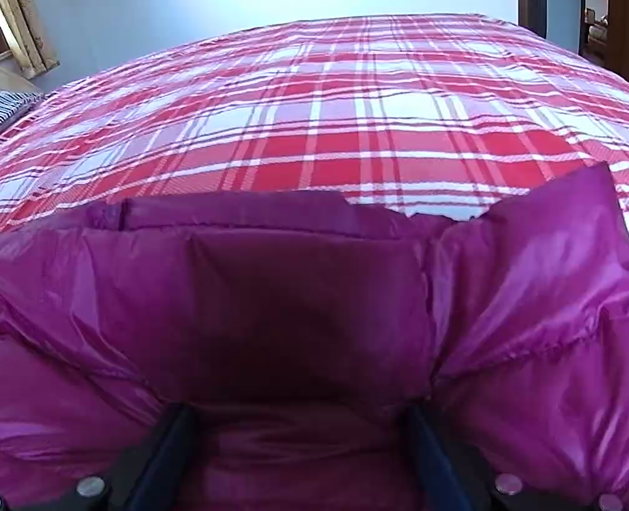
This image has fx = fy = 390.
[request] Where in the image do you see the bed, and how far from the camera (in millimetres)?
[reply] x=434, y=93, 343 millimetres
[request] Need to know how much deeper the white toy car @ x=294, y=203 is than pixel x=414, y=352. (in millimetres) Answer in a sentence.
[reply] I don't see any white toy car in this image.
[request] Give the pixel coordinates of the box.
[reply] No box in view, so I can't say.
